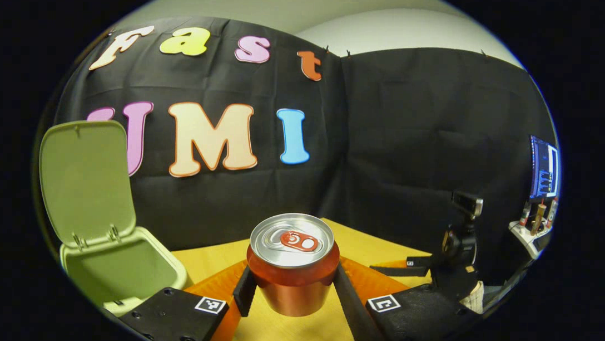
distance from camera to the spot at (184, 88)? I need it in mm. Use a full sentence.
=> The spot at (184, 88) sits 496 mm from the camera.
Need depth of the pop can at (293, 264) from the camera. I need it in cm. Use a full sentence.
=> The camera is separated from the pop can at (293, 264) by 8.4 cm.
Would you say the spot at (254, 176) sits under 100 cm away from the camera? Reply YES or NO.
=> YES
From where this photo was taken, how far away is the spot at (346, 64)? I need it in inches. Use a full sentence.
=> The spot at (346, 64) is at a depth of 42.0 in.
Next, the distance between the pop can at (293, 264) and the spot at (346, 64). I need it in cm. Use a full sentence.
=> Measured in 3D, the distance from the pop can at (293, 264) to the spot at (346, 64) is 139.9 cm.
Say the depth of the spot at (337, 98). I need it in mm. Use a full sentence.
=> The estimated depth of the spot at (337, 98) from the camera is 1069 mm.
